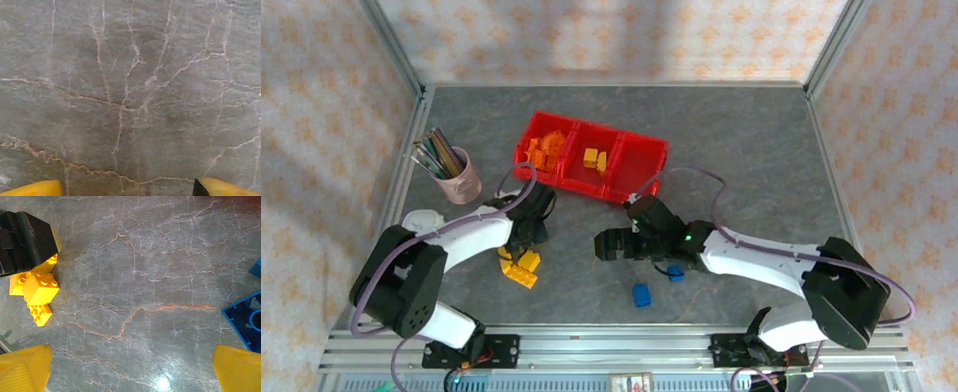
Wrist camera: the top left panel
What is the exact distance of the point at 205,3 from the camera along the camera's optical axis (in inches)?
3.68

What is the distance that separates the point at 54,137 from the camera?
98mm

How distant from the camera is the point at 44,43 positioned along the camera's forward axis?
9.4cm

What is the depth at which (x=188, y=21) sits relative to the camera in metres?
0.094

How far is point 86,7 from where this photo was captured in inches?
3.65

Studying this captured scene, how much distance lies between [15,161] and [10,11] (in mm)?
49

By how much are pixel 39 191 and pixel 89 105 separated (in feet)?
0.097

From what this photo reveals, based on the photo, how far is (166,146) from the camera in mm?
99

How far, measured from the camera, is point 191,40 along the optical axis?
9.5 centimetres

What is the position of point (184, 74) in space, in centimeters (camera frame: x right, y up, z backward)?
(1.7, 0.8, -9.6)

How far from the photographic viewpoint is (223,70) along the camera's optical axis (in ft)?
0.316

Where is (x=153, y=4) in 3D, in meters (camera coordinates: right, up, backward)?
(0.007, 0.030, -0.093)

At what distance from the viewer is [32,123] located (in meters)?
0.097

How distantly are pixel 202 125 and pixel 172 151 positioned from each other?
13 mm

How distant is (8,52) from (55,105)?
0.023 meters

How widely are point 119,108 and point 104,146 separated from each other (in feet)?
0.045

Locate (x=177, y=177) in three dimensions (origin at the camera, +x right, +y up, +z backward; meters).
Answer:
(0.016, -0.026, -0.101)
